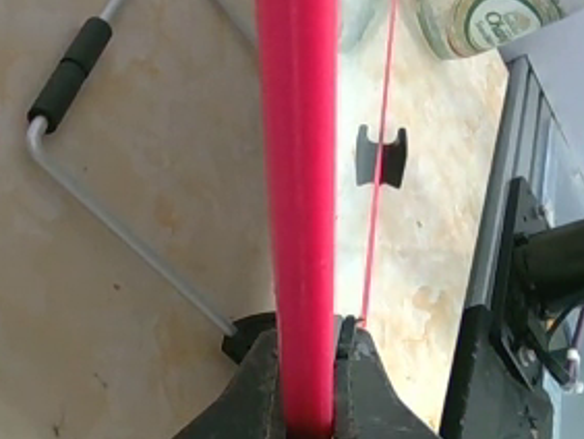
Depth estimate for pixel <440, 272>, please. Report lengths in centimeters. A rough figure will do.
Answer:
51 centimeters.
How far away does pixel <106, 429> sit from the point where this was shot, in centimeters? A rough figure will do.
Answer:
24 centimeters.
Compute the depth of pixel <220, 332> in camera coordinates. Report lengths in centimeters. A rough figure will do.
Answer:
30 centimeters.
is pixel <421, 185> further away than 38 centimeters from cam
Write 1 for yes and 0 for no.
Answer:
1
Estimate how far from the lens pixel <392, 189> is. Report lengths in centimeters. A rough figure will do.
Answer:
48 centimeters.
